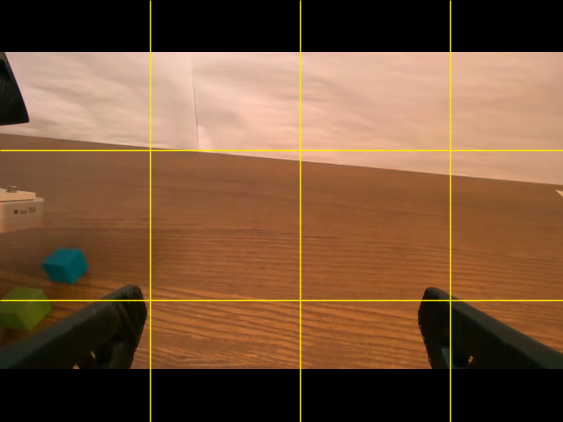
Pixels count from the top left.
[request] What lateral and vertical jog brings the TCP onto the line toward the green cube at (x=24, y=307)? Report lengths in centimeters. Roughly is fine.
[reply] 23 cm left and 12 cm down.
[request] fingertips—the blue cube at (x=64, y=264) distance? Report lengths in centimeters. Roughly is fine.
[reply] I estimate 30 cm.
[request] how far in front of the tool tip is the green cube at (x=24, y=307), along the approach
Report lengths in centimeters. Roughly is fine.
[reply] The green cube at (x=24, y=307): 11 cm.
